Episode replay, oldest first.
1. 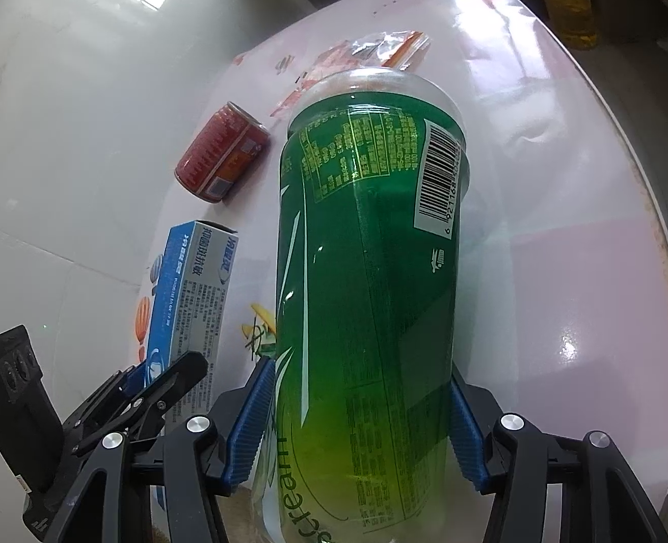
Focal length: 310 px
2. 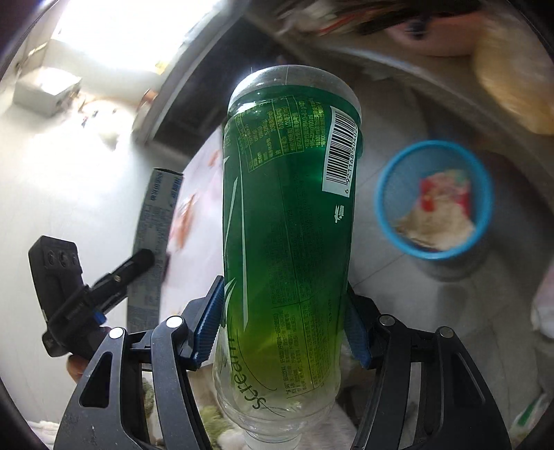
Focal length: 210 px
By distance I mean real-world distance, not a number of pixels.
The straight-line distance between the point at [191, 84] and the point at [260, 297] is 136.1 cm.
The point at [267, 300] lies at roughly 8.2 cm from the camera.
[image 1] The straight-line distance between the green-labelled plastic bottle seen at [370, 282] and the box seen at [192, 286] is 14.2 cm.
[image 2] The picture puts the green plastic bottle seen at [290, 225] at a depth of 8.4 cm.
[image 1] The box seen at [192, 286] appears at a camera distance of 18.4 cm.
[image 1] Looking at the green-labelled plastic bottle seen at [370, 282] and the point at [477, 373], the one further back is the point at [477, 373].
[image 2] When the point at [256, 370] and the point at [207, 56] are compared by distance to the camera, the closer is the point at [256, 370].
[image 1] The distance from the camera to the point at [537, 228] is 11.9 cm.
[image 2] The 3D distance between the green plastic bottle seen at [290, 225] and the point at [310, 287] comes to 2.6 cm.
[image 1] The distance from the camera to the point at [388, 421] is 7.8 cm.
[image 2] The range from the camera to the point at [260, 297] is 8.2 cm.
